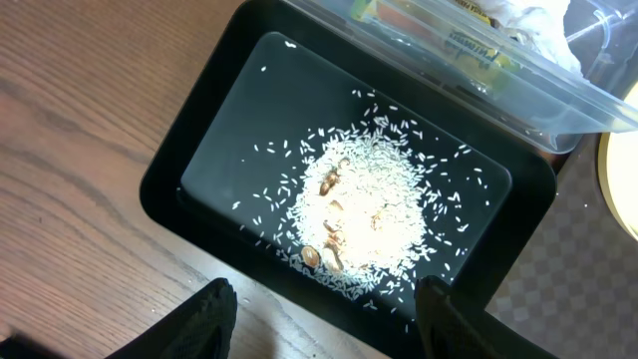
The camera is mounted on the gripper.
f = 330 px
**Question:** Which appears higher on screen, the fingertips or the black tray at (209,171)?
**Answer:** the black tray at (209,171)

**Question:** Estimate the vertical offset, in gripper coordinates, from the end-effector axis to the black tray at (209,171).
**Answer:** down 0.042 meters

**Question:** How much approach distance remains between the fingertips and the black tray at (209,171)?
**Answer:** 0.180 meters

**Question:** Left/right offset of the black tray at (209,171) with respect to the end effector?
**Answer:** left 0.095 meters

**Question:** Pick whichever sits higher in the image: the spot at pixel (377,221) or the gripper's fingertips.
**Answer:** the spot at pixel (377,221)

